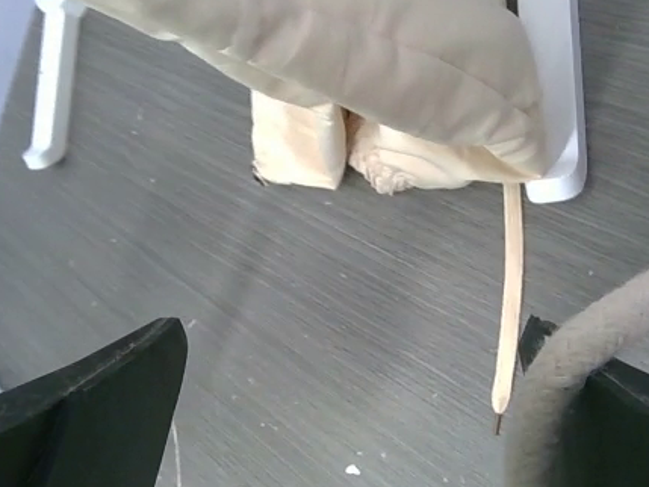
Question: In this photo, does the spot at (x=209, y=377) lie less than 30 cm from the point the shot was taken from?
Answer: No

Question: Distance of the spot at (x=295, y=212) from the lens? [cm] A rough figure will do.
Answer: 44 cm

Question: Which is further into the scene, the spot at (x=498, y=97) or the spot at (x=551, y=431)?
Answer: The spot at (x=498, y=97)

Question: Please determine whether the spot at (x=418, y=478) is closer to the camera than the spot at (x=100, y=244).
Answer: Yes

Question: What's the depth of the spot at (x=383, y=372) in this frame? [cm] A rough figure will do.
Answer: 39 cm

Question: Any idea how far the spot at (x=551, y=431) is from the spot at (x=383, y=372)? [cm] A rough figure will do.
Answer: 28 cm

